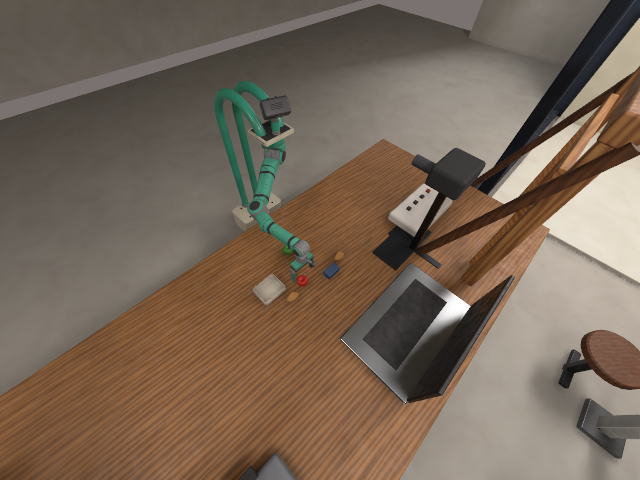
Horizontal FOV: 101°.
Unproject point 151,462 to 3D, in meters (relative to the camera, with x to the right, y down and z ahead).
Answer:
(-0.751, 0.991, 1.172)

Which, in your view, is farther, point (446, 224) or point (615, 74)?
point (615, 74)

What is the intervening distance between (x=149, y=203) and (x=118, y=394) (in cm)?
237.8

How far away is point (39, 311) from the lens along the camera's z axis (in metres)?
2.34

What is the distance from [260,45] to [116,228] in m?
5.30

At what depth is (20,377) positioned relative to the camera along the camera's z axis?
6.687 ft

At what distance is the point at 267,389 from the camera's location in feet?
4.42

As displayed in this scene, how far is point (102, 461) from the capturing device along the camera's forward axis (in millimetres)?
1170

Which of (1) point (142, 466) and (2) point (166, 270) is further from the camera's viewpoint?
(2) point (166, 270)

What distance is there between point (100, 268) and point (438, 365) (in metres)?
3.06

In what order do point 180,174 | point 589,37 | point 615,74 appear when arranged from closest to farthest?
point 589,37 → point 180,174 → point 615,74

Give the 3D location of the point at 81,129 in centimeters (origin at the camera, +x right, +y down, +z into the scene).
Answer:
(-354.9, -164.4, 391.6)

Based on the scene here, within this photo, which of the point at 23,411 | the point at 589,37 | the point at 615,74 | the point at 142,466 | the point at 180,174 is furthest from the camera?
the point at 615,74

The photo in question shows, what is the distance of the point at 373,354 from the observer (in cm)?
143.6

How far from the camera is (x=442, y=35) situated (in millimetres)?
6584

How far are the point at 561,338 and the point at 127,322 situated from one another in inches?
132.37

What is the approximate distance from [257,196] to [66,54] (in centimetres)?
567.0

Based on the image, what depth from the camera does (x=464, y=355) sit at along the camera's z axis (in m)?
1.05

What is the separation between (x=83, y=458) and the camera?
3.852ft

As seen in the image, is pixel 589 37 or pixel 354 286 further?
pixel 589 37

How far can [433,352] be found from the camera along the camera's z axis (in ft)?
4.76

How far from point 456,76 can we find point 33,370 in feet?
24.02

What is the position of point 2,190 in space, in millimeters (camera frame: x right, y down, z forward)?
(-3819, -595, 3165)
